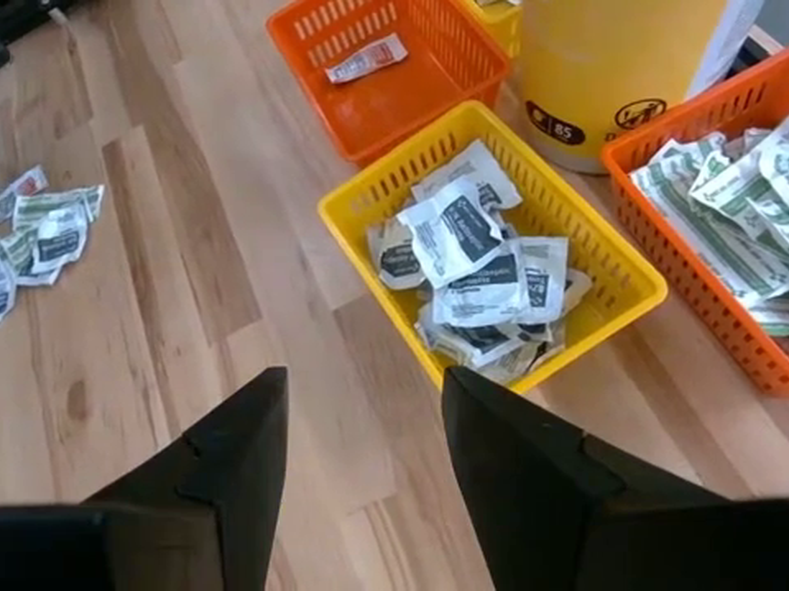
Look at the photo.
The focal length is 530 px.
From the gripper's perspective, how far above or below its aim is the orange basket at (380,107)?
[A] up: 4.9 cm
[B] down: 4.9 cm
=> A
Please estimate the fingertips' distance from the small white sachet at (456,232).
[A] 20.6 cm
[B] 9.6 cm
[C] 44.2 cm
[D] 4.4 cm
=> A
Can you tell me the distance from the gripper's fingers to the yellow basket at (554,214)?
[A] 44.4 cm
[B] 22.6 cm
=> B
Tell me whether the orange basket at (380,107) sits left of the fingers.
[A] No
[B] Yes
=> A
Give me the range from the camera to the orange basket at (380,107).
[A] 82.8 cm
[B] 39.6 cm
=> B
